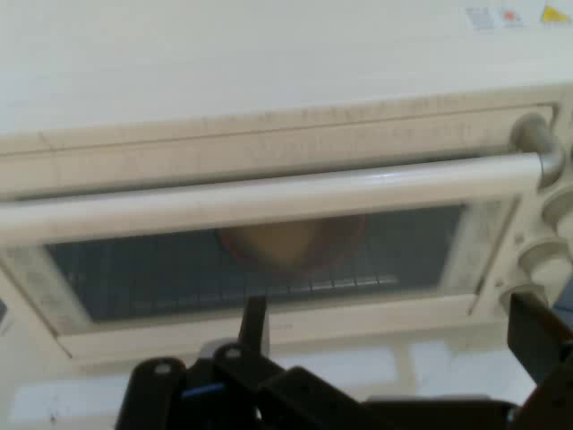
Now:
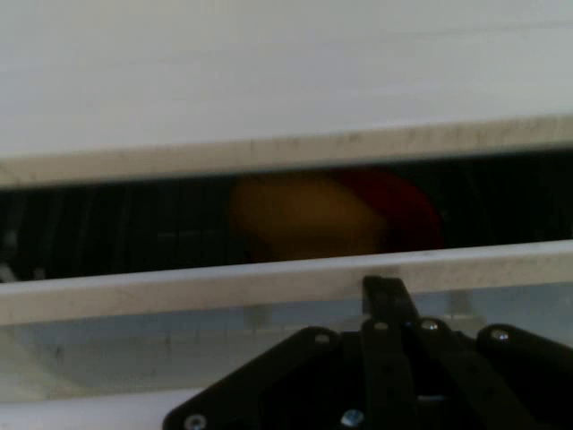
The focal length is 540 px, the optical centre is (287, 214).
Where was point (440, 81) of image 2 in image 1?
[326, 77]
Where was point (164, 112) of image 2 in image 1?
[147, 98]
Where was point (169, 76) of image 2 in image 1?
[150, 76]
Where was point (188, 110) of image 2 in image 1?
[163, 97]
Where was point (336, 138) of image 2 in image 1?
[258, 112]
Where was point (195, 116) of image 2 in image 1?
[168, 100]
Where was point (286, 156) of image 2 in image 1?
[227, 124]
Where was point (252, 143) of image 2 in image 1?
[205, 116]
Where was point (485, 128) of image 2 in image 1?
[351, 105]
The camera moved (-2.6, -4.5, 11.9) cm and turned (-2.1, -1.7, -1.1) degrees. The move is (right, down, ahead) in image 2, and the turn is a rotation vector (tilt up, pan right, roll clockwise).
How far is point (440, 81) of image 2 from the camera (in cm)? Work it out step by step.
In image 1: (326, 77)
Lens distortion: small
Corrected for the turn = (326, 77) rotated by (2.1, 1.7, 1.1) degrees = (345, 56)
Parallax in x = 345 − 440 = -95 px
Pixels from centre = 345 − 287 = 58 px
Depth = (focal length × move right − pixels from centre × move ahead) / parallax = (540 × (-2.6) − 58 × 11.9) / (-95) = (-1404 − 690.2) / (-95) = -2094.2 / (-95) = 22.0 cm
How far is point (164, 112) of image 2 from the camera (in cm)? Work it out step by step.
In image 1: (147, 98)
Lens distortion: small
Corrected for the turn = (147, 98) rotated by (2.1, 1.7, 1.1) degrees = (165, 76)
Parallax in y = 76 − 112 = -36 px
Pixels from centre = 76 − 214 = -138 px
Depth = (focal length × move down − pixels from centre × move ahead) / parallax = (540 × (-4.5) − (-138) × 11.9) / (-36) = (-2430 − (-1642.2)) / (-36) = -787.8 / (-36) = 21.9 cm
